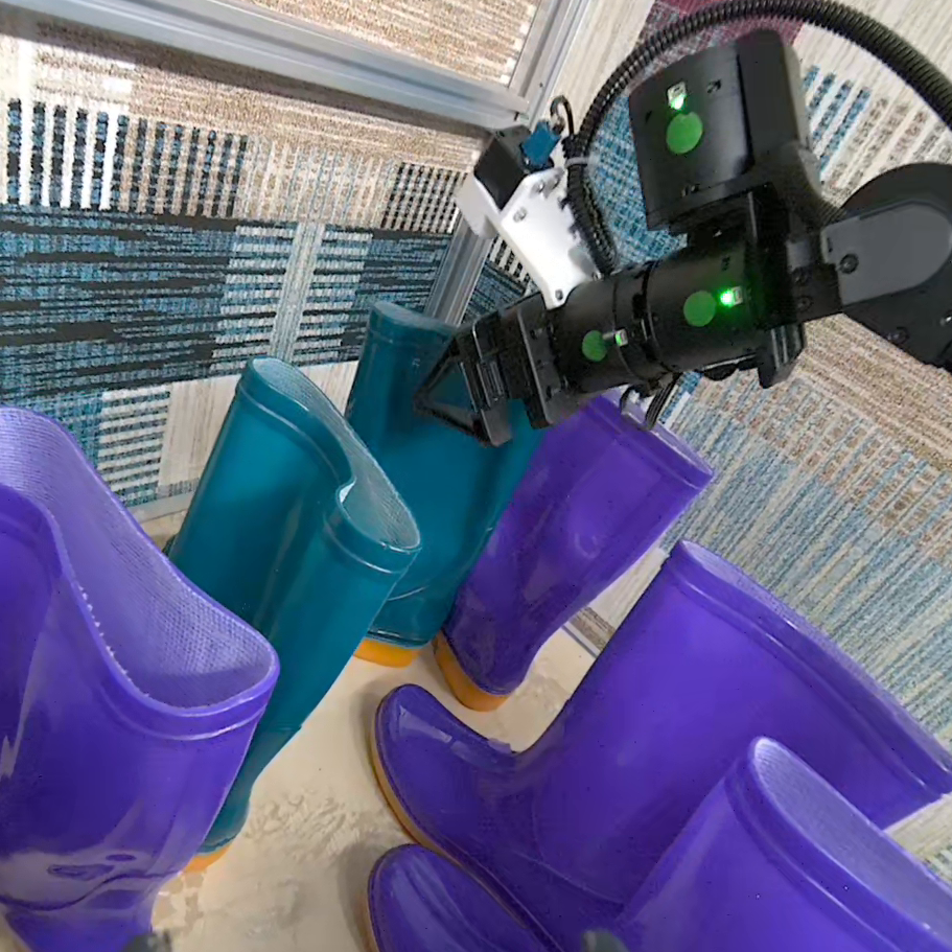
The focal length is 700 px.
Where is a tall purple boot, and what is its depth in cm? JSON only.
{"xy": [617, 479], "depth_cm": 52.3}
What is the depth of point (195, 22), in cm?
44.8
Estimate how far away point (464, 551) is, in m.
0.581
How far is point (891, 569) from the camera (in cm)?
62.8
